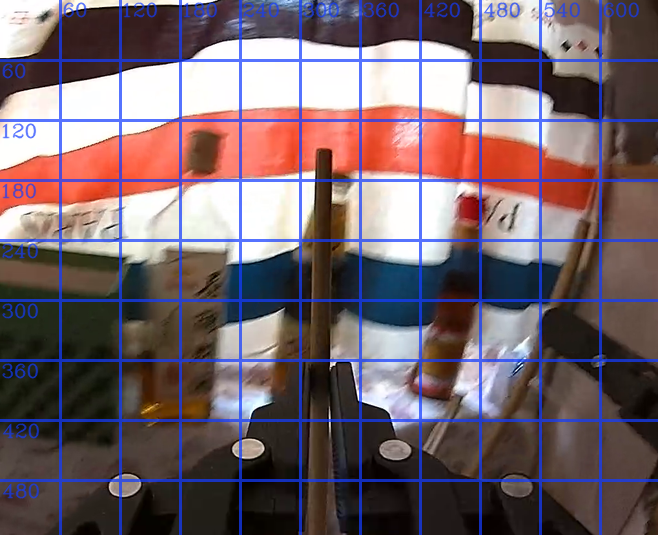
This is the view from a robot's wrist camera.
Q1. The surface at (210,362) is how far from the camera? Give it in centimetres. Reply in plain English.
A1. The surface at (210,362) sits about 32.7 centimetres away.

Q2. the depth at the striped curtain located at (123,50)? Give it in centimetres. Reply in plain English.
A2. Depth: 27.3 centimetres.

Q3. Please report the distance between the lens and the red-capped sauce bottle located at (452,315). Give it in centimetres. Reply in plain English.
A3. I'd estimate 45.1 centimetres.

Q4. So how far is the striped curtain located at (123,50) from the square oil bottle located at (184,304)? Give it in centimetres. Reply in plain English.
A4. Close to 22.7 centimetres.

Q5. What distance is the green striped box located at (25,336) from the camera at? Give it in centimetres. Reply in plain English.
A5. 22.0 centimetres.

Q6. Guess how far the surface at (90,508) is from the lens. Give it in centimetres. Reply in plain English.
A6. The camera is 5.2 centimetres from the surface at (90,508).

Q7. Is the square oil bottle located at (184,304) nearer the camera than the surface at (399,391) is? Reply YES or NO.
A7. YES

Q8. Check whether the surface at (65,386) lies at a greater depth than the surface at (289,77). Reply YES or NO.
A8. NO

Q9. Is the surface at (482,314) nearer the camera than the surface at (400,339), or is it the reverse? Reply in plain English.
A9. That would be the surface at (400,339).

